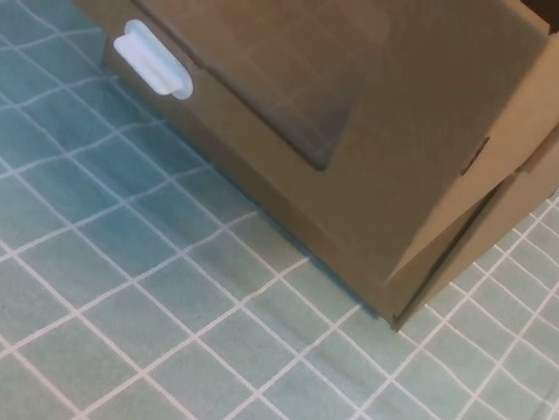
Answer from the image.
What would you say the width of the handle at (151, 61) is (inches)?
0.6 in

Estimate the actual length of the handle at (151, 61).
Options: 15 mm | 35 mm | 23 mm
35 mm

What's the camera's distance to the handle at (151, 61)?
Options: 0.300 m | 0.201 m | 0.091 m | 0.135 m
0.300 m

